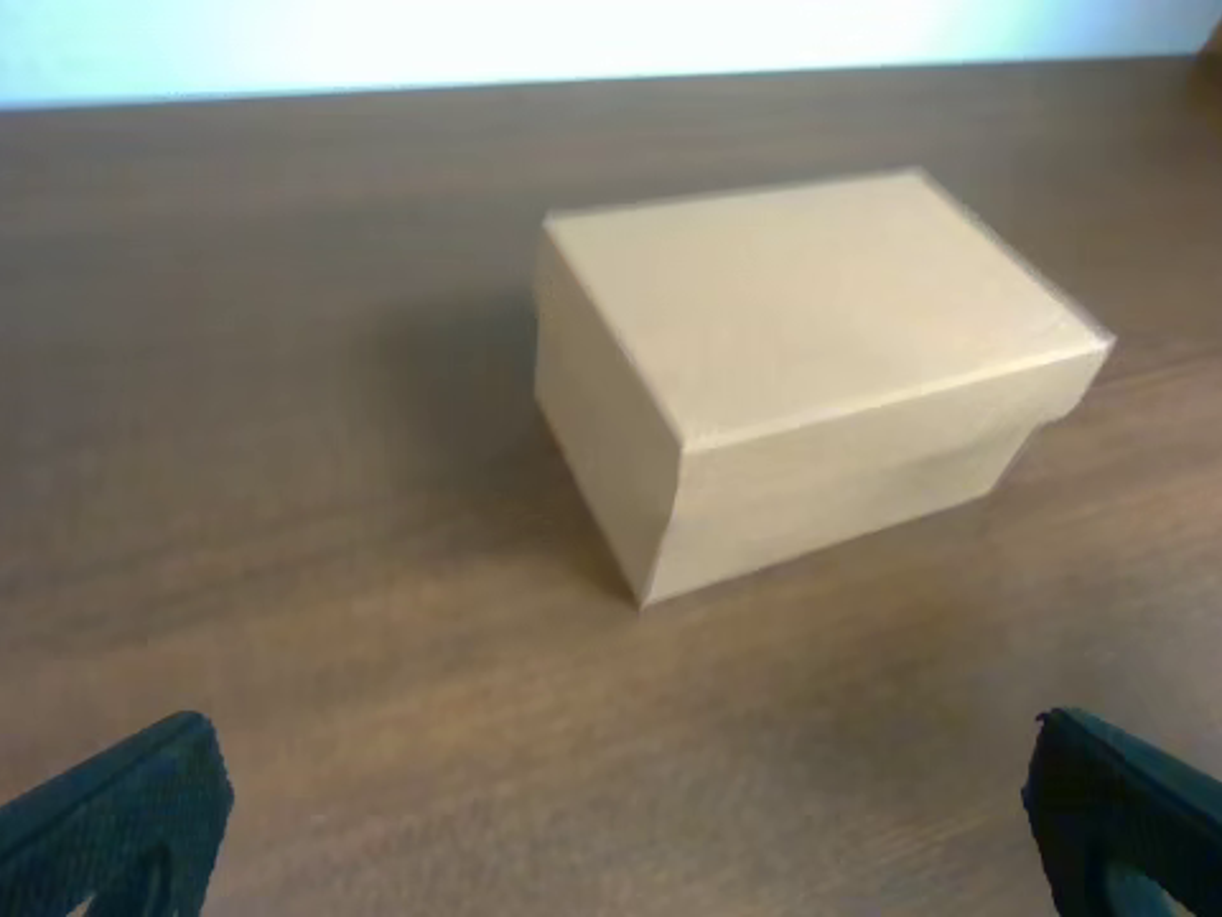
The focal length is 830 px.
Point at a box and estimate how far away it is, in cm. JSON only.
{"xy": [808, 360], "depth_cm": 29.7}
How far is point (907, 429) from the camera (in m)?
0.310
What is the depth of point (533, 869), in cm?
26.9
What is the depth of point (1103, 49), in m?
0.842
